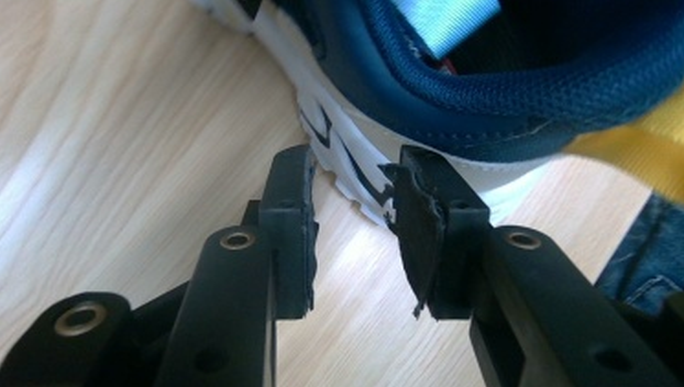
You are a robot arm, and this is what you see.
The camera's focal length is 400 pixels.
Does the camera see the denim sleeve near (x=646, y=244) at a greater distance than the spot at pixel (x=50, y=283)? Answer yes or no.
yes
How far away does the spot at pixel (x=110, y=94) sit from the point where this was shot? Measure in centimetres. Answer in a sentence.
The range from the camera to the spot at pixel (x=110, y=94) is 14.3 centimetres.
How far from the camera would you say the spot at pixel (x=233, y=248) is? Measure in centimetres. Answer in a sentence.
The depth of the spot at pixel (x=233, y=248) is 7.4 centimetres.
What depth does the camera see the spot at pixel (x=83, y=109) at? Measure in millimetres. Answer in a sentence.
The spot at pixel (x=83, y=109) sits 141 millimetres from the camera.
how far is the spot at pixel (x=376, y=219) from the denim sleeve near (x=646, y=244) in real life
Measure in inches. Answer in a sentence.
The distance from the denim sleeve near (x=646, y=244) to the spot at pixel (x=376, y=219) is 7.1 inches.
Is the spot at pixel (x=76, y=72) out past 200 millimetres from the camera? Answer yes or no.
no
